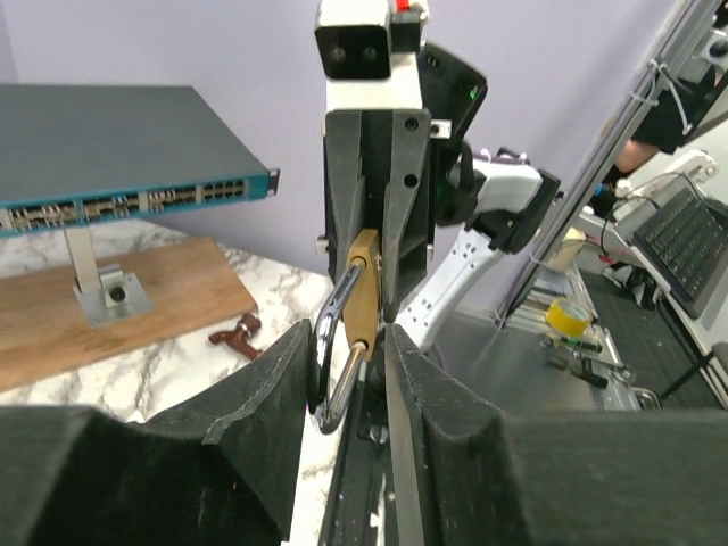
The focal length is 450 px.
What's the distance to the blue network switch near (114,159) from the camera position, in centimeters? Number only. 54
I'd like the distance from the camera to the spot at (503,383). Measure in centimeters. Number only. 87
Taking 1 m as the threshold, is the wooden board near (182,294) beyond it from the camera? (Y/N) N
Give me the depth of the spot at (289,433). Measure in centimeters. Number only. 9
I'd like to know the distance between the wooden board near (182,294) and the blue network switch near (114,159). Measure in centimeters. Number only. 32
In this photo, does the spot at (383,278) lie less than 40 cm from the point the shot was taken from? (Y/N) Y
